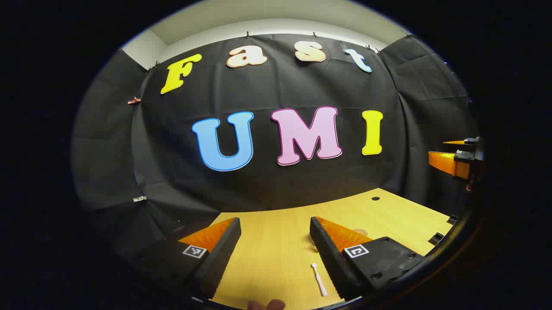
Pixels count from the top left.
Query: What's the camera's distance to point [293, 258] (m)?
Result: Somewhere near 0.361 metres.
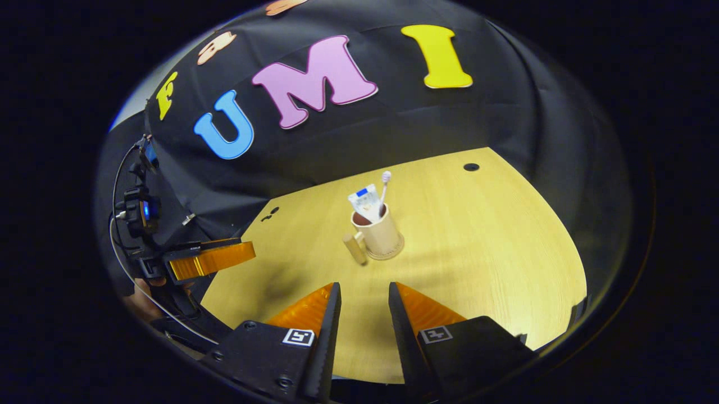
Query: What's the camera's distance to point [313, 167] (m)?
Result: Somewhere near 0.711 metres.
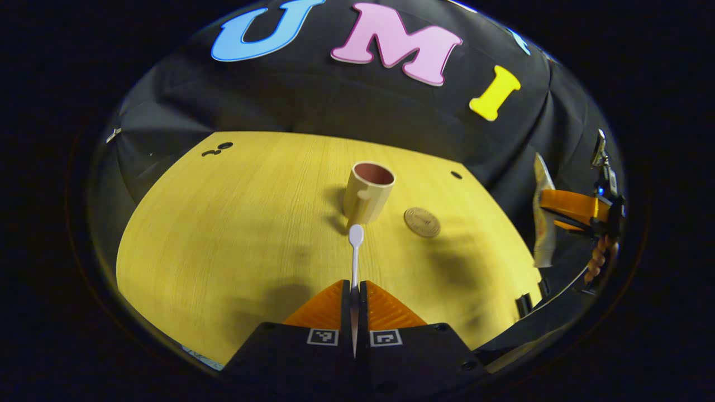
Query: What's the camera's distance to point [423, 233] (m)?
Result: Somewhere near 0.356 metres.
